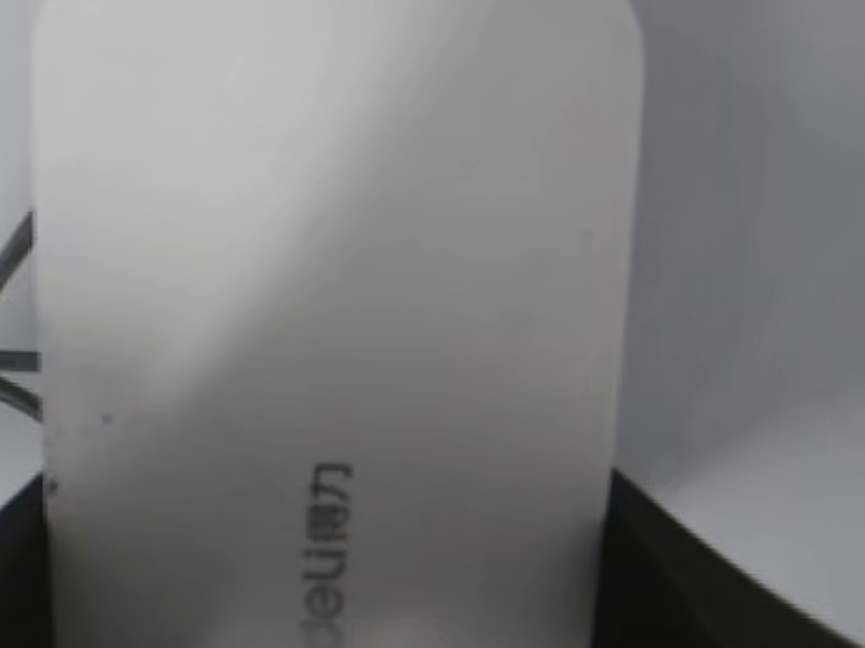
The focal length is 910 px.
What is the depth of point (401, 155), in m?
0.09
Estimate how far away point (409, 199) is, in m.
0.09
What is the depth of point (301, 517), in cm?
9.8
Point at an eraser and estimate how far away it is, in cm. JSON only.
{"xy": [335, 340], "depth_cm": 9.6}
